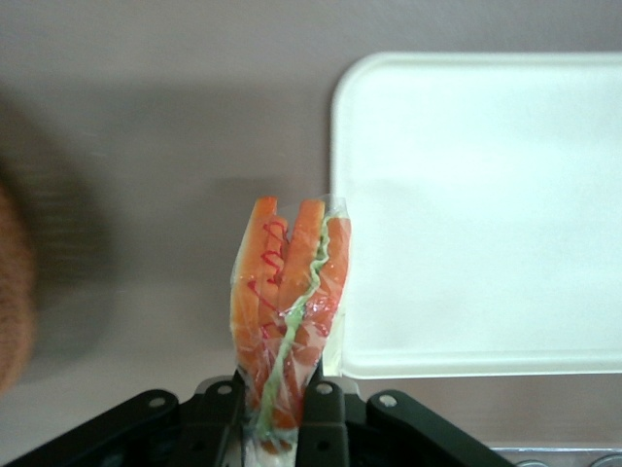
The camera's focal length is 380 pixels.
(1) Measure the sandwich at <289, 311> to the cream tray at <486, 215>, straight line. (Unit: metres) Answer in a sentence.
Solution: The straight-line distance between the sandwich at <289, 311> and the cream tray at <486, 215> is 0.21 m.
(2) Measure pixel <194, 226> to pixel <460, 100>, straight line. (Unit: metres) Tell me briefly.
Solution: The straight-line distance between pixel <194, 226> and pixel <460, 100> is 0.21 m.
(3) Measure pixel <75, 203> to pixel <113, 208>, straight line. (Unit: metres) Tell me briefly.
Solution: The straight-line distance between pixel <75, 203> and pixel <113, 208> is 0.03 m.
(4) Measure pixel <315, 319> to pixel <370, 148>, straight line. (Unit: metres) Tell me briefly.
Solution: The straight-line distance between pixel <315, 319> and pixel <370, 148> is 0.16 m.
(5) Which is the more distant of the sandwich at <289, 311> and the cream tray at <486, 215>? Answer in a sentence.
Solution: Ranking the sandwich at <289, 311> and the cream tray at <486, 215> by depth, the farther comes out as the cream tray.
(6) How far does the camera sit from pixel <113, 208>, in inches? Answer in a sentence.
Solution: From the viewpoint of this photo, pixel <113, 208> is 11 in away.
